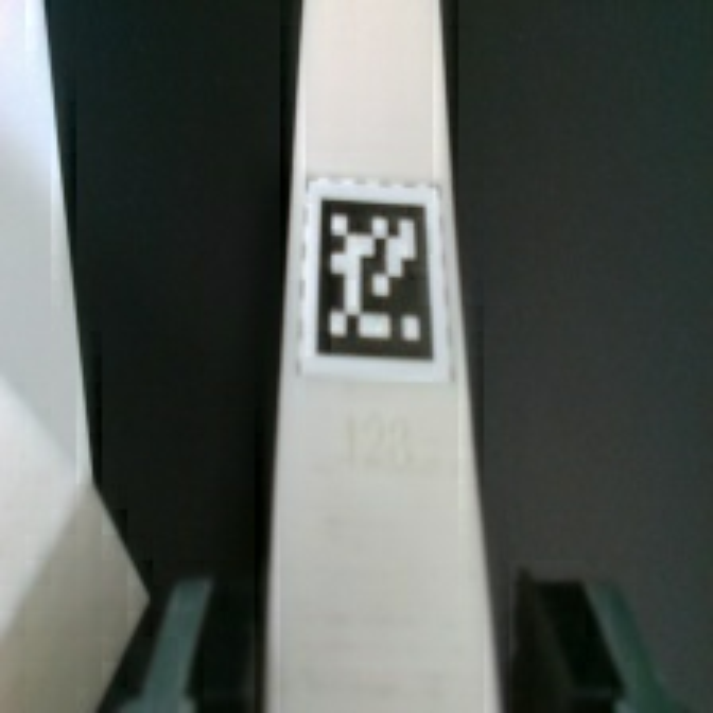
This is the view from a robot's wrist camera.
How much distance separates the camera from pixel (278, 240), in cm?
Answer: 12.9 cm.
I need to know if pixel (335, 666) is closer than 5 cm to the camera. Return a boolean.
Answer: False
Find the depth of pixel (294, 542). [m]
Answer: 0.072 m.
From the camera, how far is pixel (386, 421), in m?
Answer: 0.079 m.
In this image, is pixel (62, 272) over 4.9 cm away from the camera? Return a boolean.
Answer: True
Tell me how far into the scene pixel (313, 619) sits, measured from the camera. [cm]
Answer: 6.8 cm.
